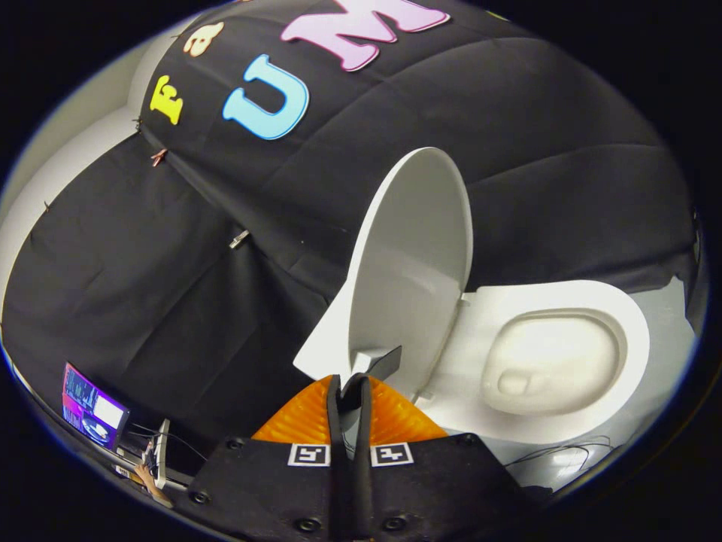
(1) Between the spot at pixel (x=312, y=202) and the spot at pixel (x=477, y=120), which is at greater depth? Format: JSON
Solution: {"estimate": "spot at pixel (x=312, y=202)"}
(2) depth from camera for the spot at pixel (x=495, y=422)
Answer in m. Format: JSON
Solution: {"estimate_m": 0.308}
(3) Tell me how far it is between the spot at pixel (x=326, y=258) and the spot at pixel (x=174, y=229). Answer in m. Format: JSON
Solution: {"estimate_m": 0.761}
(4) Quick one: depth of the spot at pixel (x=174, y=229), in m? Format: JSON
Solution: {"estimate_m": 0.882}
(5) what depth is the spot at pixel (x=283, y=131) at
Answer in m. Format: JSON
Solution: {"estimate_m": 0.655}
